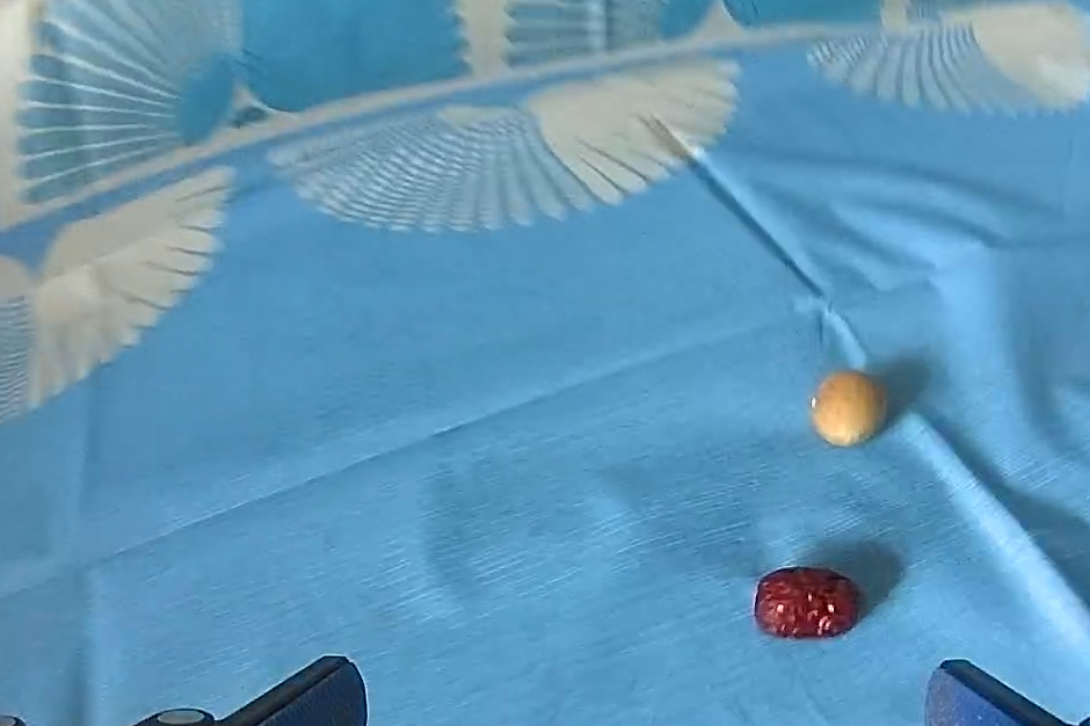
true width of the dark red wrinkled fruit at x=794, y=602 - 2 cm
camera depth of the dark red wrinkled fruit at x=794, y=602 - 24 cm
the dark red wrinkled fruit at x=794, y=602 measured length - 3 cm
